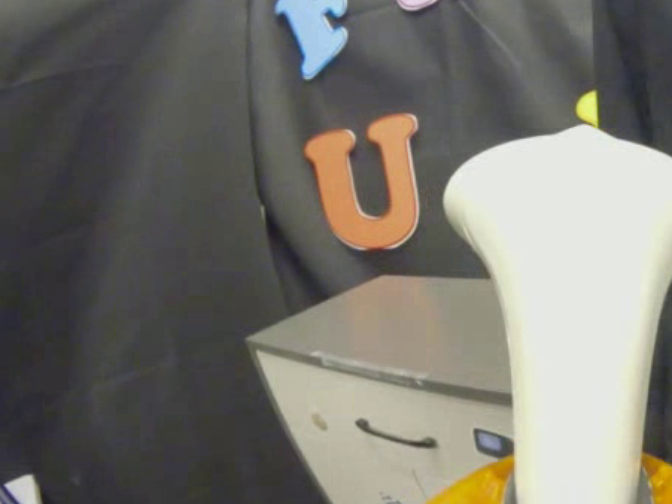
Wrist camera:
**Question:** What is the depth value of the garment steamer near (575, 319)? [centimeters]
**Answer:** 10.8 cm

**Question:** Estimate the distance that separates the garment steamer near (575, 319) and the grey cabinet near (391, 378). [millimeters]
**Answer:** 395 mm

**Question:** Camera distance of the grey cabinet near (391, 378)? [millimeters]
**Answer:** 483 mm

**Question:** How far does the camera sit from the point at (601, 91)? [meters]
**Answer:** 0.300 m

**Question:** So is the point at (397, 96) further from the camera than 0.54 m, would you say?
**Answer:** yes

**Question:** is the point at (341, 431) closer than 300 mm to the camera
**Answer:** no

